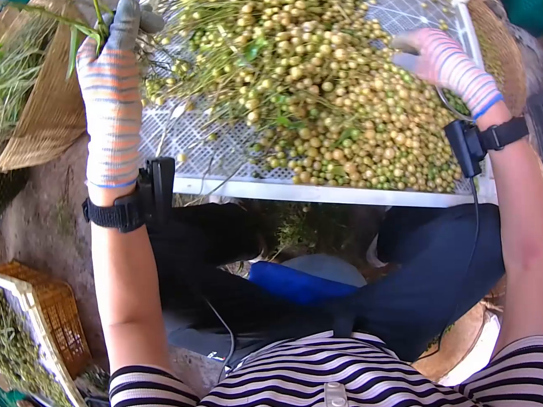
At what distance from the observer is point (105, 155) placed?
0.166 meters

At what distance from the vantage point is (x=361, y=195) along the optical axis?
1.320ft

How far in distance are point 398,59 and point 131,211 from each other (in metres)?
0.368

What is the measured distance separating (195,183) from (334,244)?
1.576 feet

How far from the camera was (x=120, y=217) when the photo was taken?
195 mm

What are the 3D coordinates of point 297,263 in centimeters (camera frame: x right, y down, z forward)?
(5.9, 14.0, 58.9)

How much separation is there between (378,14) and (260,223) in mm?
598

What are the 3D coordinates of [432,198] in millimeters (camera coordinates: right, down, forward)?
(298, -4, 411)

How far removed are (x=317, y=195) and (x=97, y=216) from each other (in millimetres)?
313

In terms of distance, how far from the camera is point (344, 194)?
401 millimetres

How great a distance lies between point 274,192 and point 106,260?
276mm

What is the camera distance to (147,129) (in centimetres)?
44.8

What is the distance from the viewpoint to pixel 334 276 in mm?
564

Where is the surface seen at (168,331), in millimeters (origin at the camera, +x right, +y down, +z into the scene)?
(-158, 199, 338)

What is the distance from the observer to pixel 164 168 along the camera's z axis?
0.249m

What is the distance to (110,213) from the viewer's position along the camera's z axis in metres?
0.189

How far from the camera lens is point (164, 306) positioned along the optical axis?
31.5 centimetres
